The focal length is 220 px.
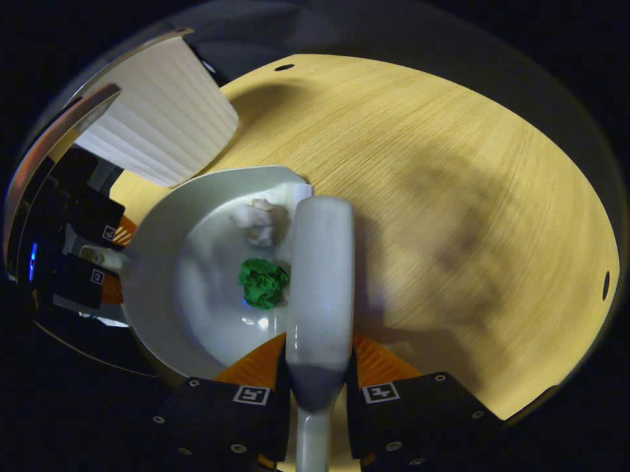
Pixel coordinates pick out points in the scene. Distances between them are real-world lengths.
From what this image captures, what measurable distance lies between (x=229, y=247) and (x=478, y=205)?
222mm

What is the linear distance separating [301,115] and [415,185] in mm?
167

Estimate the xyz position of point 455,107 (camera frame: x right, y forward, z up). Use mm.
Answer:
(189, 182, 197)

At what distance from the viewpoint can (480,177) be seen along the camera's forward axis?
148 mm

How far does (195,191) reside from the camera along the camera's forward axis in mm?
167

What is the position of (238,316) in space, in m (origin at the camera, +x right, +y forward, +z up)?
(-0.061, 0.148, -0.073)

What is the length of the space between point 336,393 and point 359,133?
0.250 metres

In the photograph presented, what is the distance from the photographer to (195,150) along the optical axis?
191 mm

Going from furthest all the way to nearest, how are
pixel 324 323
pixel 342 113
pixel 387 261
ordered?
pixel 342 113 > pixel 387 261 > pixel 324 323

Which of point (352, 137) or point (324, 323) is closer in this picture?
point (324, 323)

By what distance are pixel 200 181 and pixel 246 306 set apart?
0.427 feet

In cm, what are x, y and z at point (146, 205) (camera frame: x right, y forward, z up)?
(-25.0, 23.6, 5.4)

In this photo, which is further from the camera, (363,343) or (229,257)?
(229,257)

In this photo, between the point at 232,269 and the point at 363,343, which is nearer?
the point at 363,343

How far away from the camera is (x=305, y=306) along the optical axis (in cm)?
10.3

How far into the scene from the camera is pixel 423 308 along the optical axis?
0.416ft

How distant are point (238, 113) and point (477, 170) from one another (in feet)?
1.064

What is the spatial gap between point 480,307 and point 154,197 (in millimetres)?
402

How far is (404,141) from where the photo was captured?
176 millimetres

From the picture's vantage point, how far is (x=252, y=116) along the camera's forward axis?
24.1 centimetres

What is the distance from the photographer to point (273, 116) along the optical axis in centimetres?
23.0

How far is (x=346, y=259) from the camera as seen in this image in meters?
0.110

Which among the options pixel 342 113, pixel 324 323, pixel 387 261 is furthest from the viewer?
pixel 342 113
